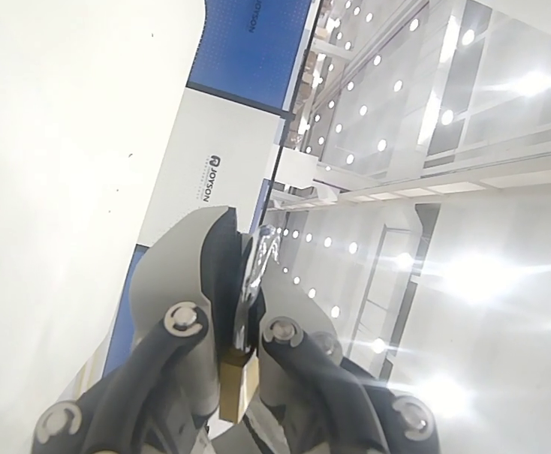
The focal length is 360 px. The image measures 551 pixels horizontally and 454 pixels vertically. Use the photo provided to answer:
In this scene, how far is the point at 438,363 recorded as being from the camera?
5636mm

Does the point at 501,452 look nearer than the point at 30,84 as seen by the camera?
No

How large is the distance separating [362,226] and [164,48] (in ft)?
25.598

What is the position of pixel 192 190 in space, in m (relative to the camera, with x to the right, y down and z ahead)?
(-0.709, -0.309, 3.054)

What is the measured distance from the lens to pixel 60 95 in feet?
0.722

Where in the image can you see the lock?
(237, 385)

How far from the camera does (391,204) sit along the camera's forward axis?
293.28 inches

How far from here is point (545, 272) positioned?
4.497m

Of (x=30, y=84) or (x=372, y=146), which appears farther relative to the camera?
(x=372, y=146)

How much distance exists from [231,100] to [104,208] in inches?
113.13

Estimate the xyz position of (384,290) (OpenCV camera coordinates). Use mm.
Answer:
(2178, 1276, 7273)

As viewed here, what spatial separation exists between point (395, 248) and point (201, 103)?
524.1 cm

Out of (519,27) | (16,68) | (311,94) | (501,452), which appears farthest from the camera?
(311,94)

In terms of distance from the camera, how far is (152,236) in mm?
3041

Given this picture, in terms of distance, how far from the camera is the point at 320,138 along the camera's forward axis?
9.178 m

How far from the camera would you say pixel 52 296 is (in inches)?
11.73

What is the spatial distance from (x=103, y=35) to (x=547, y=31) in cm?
432.2

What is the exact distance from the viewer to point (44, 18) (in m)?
0.180
